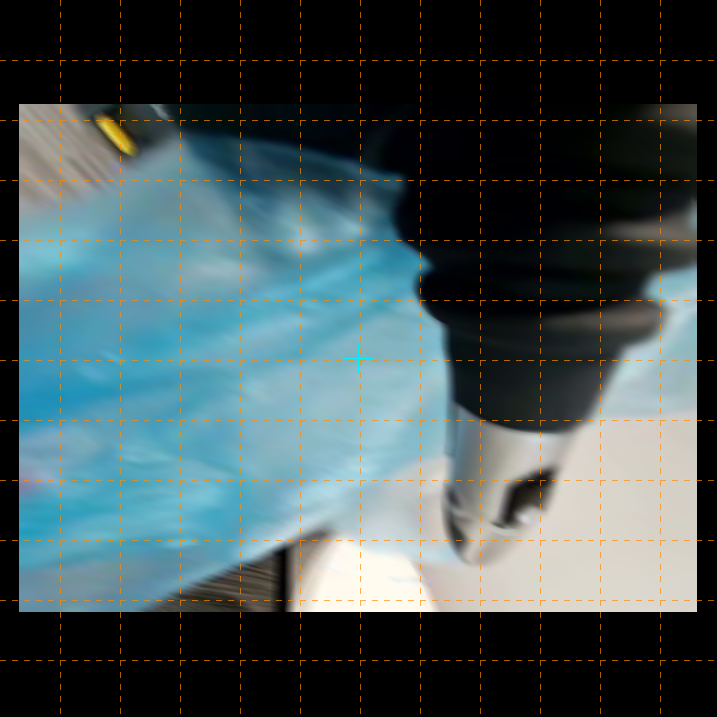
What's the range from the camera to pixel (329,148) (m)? About 0.056m.
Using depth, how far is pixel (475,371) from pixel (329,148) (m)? About 0.046m.
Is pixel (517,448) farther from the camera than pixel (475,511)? No.
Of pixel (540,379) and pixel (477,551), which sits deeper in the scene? Pixel (477,551).
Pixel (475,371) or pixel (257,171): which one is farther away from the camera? Pixel (257,171).
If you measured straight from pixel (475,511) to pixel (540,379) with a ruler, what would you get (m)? About 0.042m.
